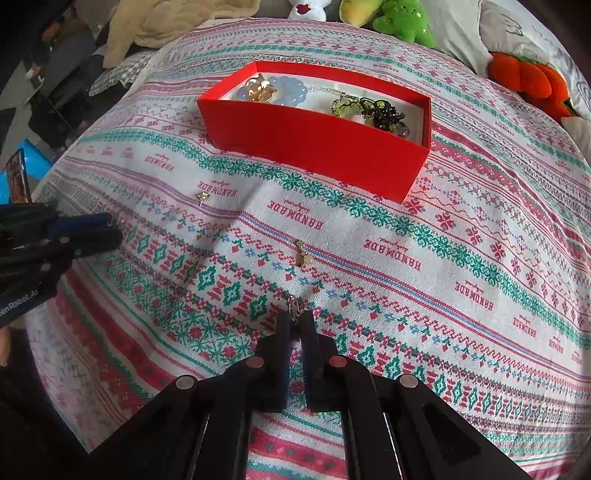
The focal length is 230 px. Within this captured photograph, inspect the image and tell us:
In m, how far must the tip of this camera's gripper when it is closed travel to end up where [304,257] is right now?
0.040

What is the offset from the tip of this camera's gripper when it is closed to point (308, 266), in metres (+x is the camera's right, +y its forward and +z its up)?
(0.006, 0.012, 0.032)

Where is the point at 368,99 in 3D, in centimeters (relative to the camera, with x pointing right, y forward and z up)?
(6.2, 15.4, 13.8)

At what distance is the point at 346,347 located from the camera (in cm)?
11.8

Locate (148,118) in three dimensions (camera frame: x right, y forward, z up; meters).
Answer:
(-0.180, 0.193, 0.171)

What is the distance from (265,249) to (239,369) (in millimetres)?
85

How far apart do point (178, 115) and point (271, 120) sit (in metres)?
0.150

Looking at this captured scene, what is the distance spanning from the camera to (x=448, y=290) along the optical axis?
12.7 cm

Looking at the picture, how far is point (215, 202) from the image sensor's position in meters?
0.163

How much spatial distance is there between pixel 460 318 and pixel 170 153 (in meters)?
0.271

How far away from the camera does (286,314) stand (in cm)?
11.3

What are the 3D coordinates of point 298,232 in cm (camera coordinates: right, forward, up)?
(0.1, 15.1, 1.8)

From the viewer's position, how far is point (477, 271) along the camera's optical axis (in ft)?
0.429

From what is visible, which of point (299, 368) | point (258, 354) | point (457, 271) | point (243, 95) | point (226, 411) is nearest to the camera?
point (226, 411)

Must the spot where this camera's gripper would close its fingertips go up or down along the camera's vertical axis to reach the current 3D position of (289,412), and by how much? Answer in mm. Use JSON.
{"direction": "down", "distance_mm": 40}

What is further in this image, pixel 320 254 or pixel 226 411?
pixel 320 254

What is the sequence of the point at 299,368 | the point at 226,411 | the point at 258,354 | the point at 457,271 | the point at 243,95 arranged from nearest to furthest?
1. the point at 226,411
2. the point at 258,354
3. the point at 299,368
4. the point at 457,271
5. the point at 243,95

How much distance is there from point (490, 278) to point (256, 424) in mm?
186

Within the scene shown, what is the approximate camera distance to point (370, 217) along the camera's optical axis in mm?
151

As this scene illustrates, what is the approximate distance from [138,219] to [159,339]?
0.336 ft

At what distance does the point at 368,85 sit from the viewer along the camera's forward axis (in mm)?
153

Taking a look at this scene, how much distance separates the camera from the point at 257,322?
126mm

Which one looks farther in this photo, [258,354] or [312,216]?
[312,216]

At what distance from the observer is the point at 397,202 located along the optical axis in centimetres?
15.7

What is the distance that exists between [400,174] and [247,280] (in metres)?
0.121

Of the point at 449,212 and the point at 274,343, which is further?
the point at 449,212

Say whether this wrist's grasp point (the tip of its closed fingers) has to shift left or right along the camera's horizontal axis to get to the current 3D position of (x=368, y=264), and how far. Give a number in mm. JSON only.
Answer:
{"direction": "right", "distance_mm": 44}
